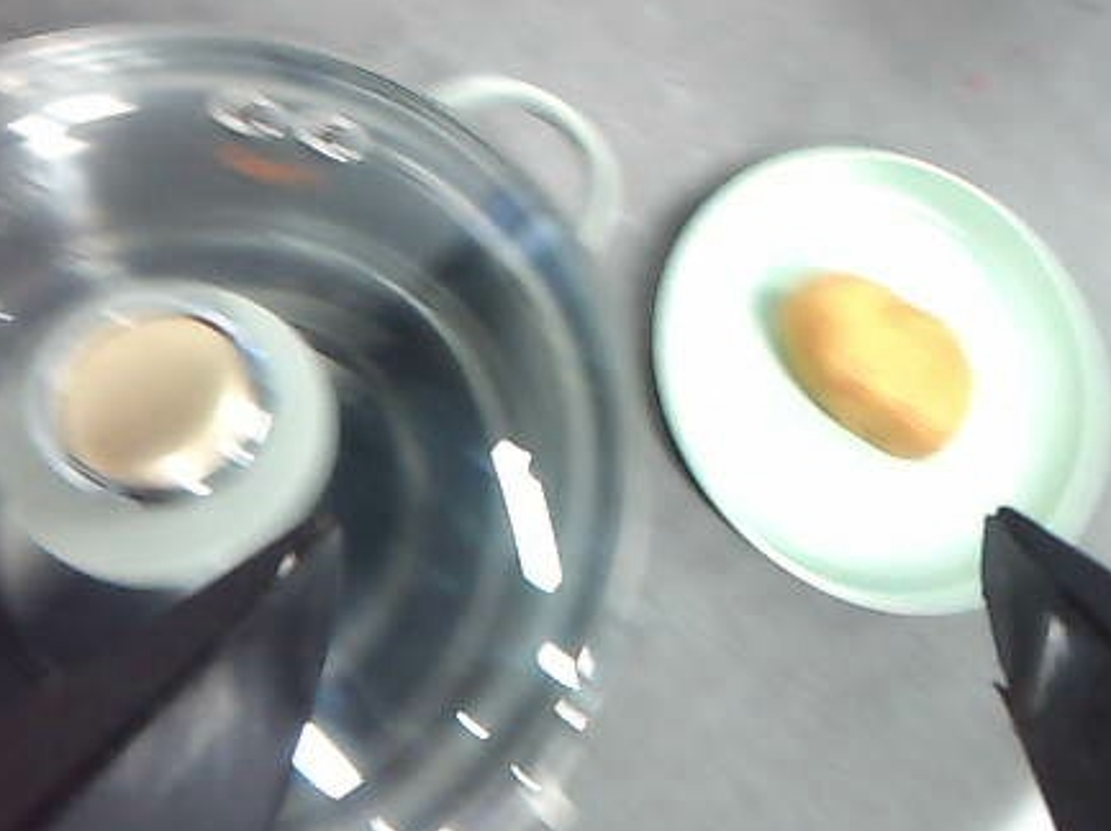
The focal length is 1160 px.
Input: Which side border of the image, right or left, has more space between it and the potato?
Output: left
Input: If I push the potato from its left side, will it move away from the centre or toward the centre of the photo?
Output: away from the centre
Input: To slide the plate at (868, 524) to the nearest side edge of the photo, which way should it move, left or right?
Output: right
